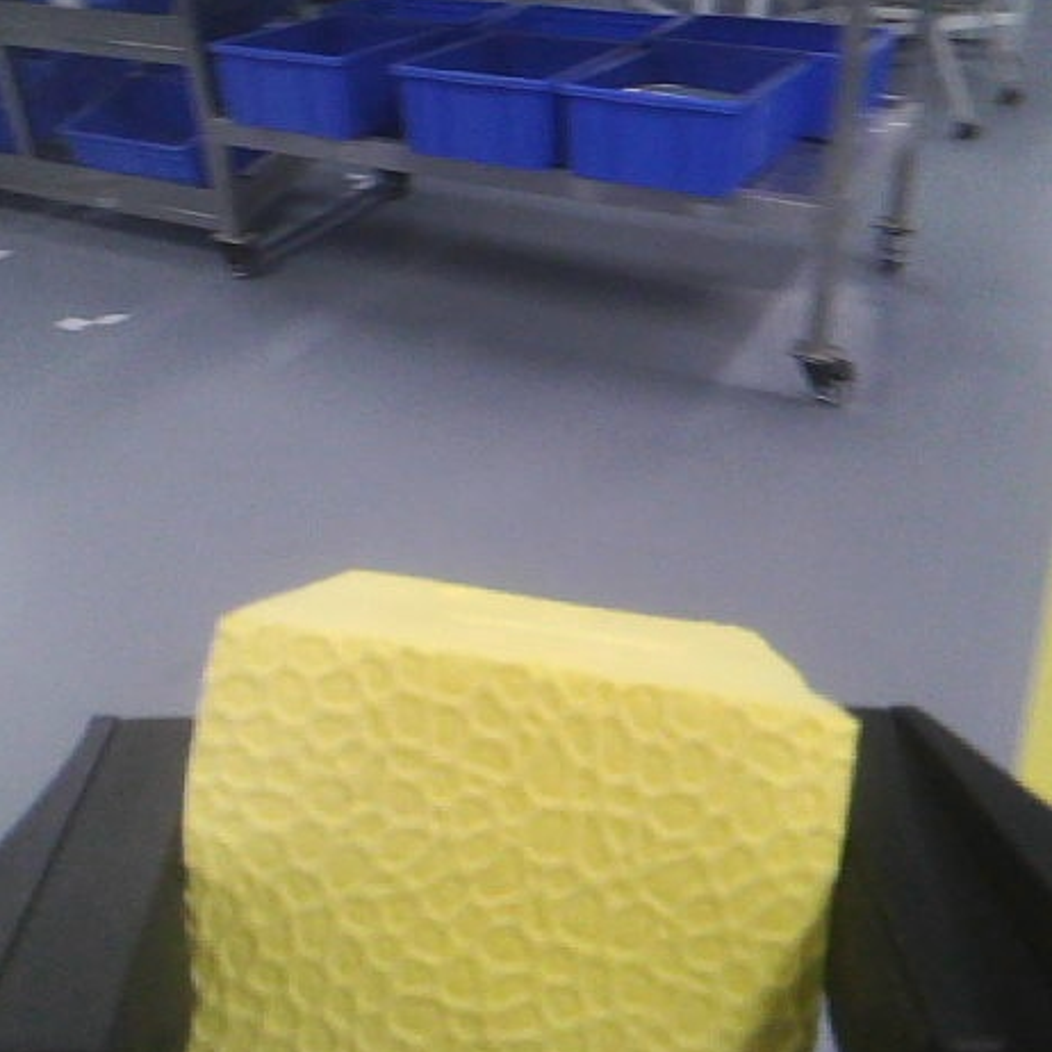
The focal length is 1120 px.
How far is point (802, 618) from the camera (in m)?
1.618
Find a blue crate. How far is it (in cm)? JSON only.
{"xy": [704, 137], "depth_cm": 194.3}
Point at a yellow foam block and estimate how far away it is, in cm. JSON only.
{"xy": [502, 827], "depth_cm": 9.4}
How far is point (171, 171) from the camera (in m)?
2.706
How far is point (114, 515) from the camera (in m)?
1.913
